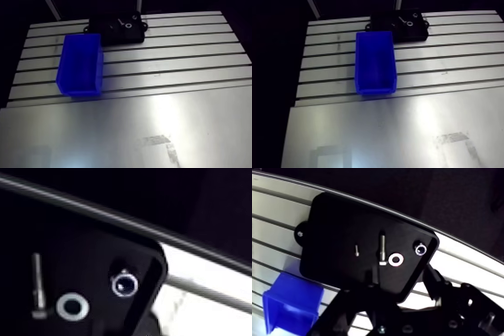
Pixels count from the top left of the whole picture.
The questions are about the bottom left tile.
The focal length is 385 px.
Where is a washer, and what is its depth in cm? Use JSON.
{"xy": [72, 306], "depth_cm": 28.1}
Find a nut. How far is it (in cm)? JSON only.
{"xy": [122, 283], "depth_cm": 26.4}
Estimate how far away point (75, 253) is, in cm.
26.2
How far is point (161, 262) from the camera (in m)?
0.248
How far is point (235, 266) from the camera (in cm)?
27.5
